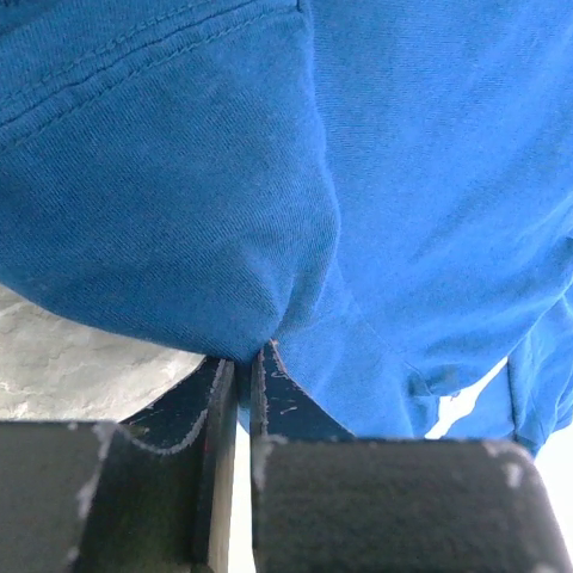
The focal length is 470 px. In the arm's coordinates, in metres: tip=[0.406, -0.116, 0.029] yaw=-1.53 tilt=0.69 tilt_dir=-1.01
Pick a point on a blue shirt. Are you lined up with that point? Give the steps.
Blue shirt: pixel (357, 184)
Going straight down, the gripper lands at: (230, 327)
Offset right in the image ≈ 0.051 m
Offset up in the image ≈ 0.041 m
Image right, in the arm's axes = (cos(yaw), sin(yaw)) = (cos(-1.53), sin(-1.53)) = (0.041, -0.999)
Image up, in the arm's axes = (-sin(yaw), cos(yaw)) = (0.999, 0.041)
Move = offset right × image right + offset up × image up = 0.051 × (0.041, -0.999) + 0.041 × (0.999, 0.041) = (0.043, -0.049) m
Goal = tip + move = (0.406, -0.116) + (0.043, -0.049) = (0.449, -0.165) m
Distance to move = √(0.043² + (-0.049)²) = 0.065 m
Lined up (within 0.02 m)? 0.065 ≥ 0.02, so no
